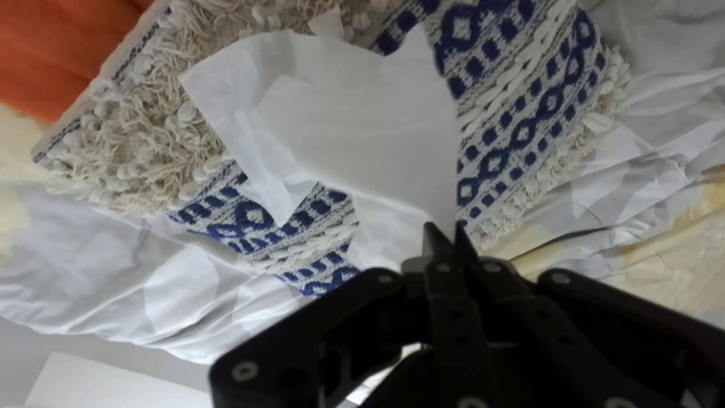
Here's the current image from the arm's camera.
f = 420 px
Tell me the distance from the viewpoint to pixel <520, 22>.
35.4 centimeters
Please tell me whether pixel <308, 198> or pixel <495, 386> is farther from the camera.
pixel <308, 198>
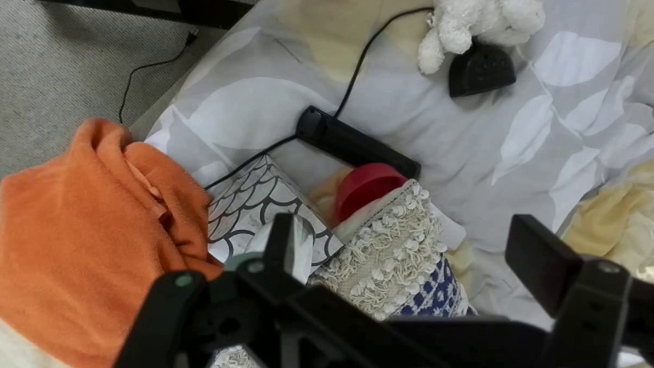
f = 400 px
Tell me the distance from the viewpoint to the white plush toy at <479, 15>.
54.1 centimeters
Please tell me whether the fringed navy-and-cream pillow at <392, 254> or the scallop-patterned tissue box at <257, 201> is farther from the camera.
the fringed navy-and-cream pillow
